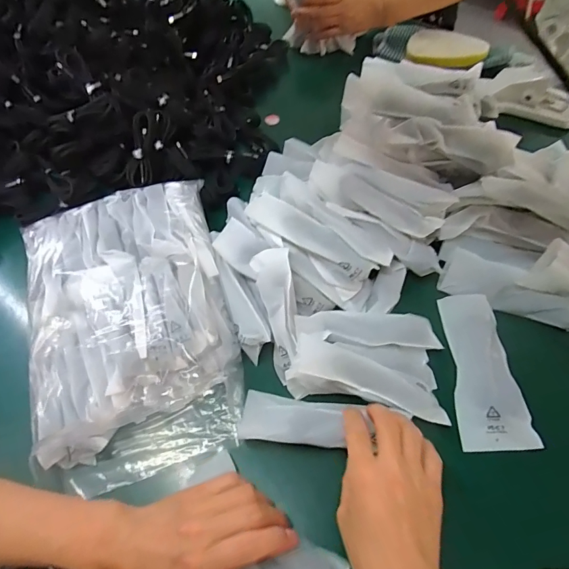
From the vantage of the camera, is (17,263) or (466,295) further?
(17,263)

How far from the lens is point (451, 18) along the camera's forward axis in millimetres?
972

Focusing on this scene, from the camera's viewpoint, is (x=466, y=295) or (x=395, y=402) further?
(x=466, y=295)

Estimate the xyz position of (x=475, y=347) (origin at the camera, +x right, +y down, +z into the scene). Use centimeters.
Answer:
(19.9, 6.6, 42.6)

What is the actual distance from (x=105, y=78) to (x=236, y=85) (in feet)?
0.668

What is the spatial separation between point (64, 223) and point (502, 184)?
49.6cm

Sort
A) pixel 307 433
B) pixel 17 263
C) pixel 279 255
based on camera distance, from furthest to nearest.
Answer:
1. pixel 17 263
2. pixel 279 255
3. pixel 307 433

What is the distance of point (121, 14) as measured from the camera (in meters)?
0.673

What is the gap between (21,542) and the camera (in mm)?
294

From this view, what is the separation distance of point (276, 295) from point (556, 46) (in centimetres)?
58.1

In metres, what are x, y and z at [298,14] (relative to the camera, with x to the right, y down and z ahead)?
(0.025, -0.486, 0.735)

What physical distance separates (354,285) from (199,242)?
180 millimetres

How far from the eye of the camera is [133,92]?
0.593m

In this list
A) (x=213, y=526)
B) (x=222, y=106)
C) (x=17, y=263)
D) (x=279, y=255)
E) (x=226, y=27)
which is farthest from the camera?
(x=226, y=27)

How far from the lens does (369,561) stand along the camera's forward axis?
0.919ft

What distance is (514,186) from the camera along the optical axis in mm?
435

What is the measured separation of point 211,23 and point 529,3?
50.5 cm

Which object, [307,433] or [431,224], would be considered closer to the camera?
[307,433]

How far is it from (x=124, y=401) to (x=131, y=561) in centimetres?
13.0

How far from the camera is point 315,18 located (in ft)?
2.404

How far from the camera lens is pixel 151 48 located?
2.131 ft

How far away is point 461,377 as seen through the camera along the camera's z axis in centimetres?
41.7

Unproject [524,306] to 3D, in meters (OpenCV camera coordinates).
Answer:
(0.270, 0.025, 0.460)
